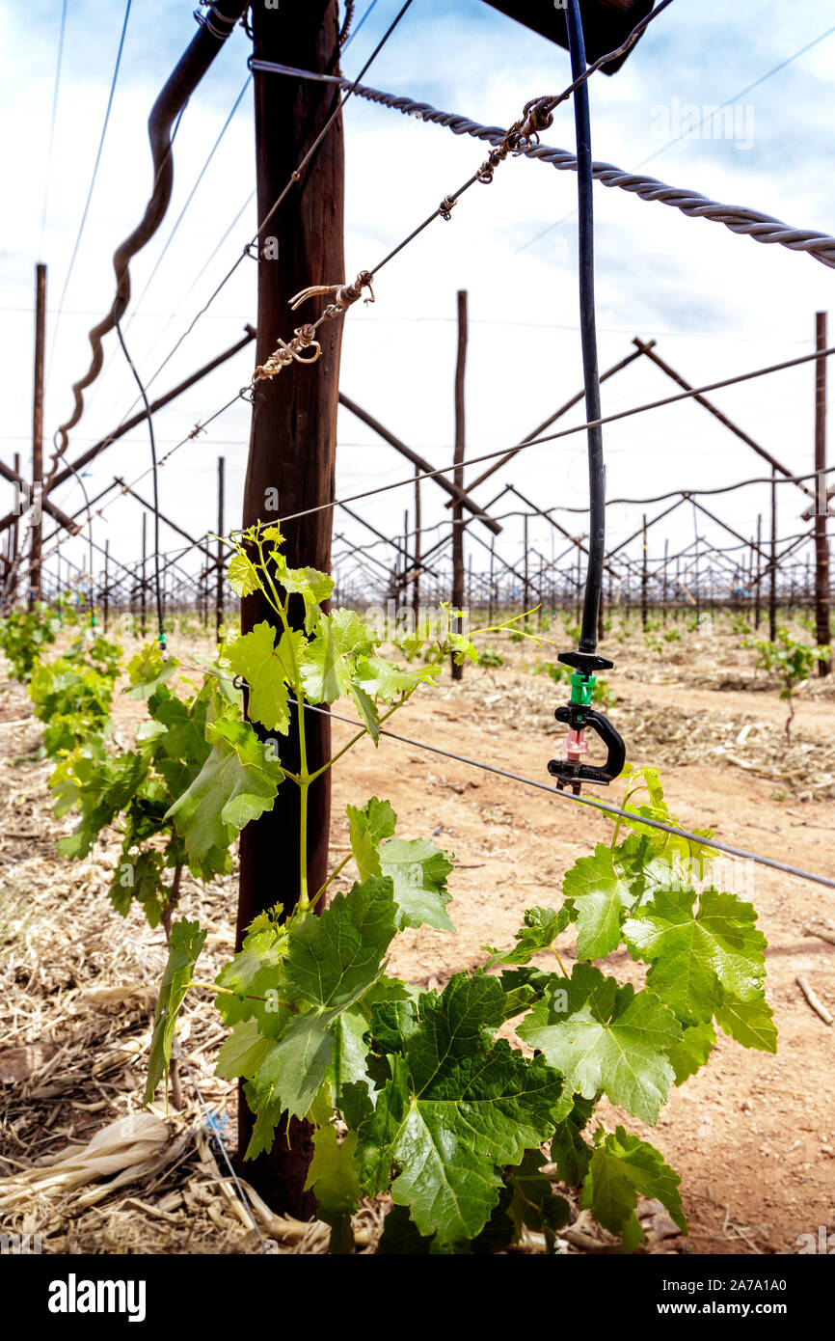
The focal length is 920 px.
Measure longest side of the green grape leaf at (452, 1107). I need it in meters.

0.159 m

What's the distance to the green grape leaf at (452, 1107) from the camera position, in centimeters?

54.0 cm

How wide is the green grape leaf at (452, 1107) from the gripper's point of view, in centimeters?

10.4 cm

